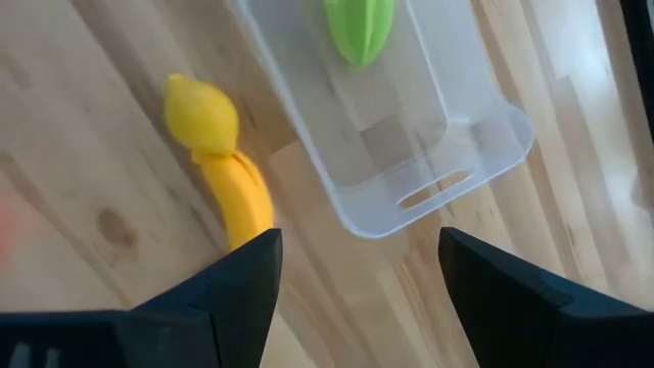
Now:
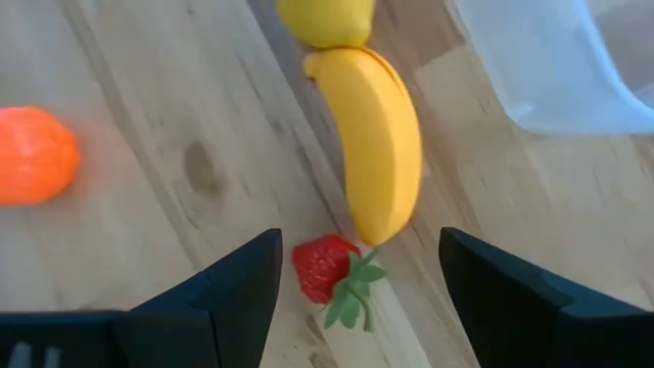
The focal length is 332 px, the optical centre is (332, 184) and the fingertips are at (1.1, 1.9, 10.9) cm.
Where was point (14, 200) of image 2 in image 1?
out of view
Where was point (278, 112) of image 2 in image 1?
[173, 185]
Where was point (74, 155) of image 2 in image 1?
out of view
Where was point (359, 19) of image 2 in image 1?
[228, 142]
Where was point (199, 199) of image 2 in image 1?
[116, 248]
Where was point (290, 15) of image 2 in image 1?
[179, 130]
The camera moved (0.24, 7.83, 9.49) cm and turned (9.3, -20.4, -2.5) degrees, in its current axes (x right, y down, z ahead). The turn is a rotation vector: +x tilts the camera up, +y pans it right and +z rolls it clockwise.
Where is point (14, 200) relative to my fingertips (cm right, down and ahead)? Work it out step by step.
Same point in image 1: out of view, so can't triangulate
Depth by eye ≈ 16.8 cm
Right of the camera ≈ -16.3 cm
Down from the camera ≈ 0.8 cm
Offset = (right, down, depth) − fingertips = (-16.3, 0.8, 16.8) − (1.1, 1.9, 10.9) = (-17.4, -1.1, 5.9) cm
Between the fingers? no
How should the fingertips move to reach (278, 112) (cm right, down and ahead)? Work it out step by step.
Same point in image 1: (173, 185)
Lens distortion: small
With the camera's turn undone = (173, 185) rotated by (-9.3, 20.4, 2.5) degrees = (300, 233)
Shift in y = 233 − 112 = 121 px
Pixels from centre = 233 − 184 = 49 px
Depth = (focal length × move down − pixels from centre × move ahead) ÷ shift = (332 × 7.83 − 49 × 9.49) ÷ 121 = (2599.56 − 465.01) ÷ 121 = 2134.55 ÷ 121 = 17.6 cm
Right of the camera = (x − centre x) × depth ÷ focal length = (278 − 332) × 17.6 ÷ 332 = -2.9 cm
Down from the camera = (y − centre y) × depth ÷ focal length = (112 − 184) × 17.6 ÷ 332 = -3.8 cm
Offset = (right, down, depth) − fingertips = (-2.9, -3.8, 17.6) − (1.1, 1.9, 10.9) = (-4.0, -5.7, 6.7) cm
Between the fingers? no
